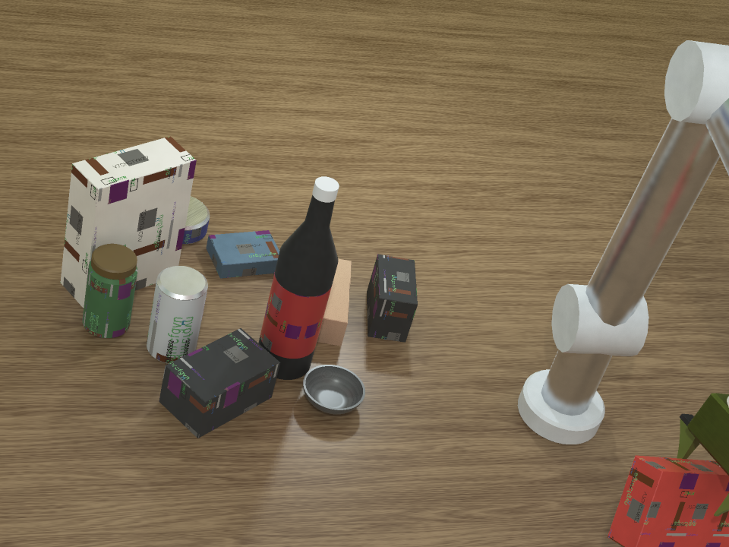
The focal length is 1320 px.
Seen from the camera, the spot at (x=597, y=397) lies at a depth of 1.83 m.
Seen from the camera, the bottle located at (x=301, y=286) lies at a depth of 1.67 m.
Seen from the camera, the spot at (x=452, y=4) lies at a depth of 2.73 m.
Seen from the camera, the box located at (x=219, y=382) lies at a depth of 1.65 m.
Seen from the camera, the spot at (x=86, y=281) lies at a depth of 1.73 m.
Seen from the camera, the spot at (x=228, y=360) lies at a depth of 1.69 m.
